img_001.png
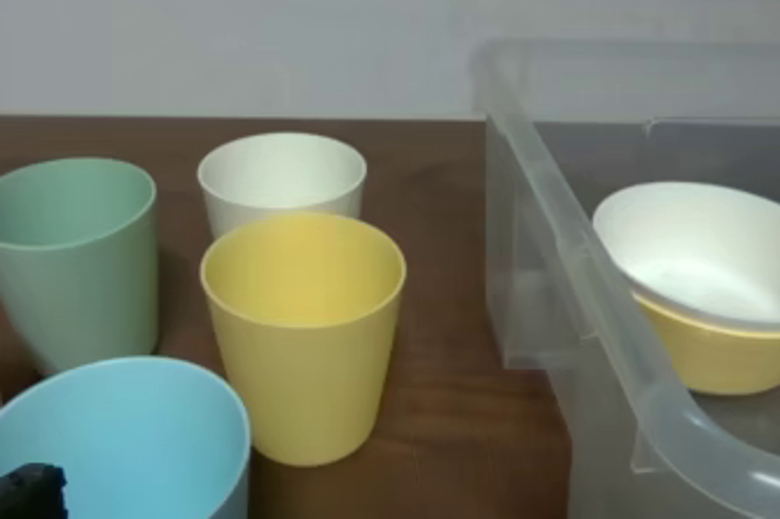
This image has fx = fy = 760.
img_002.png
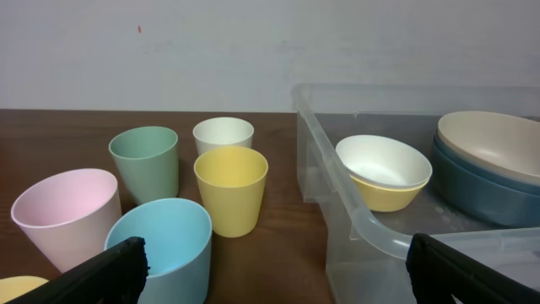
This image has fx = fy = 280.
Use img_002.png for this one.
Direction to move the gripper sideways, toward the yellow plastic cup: right.
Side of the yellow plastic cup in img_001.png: right.
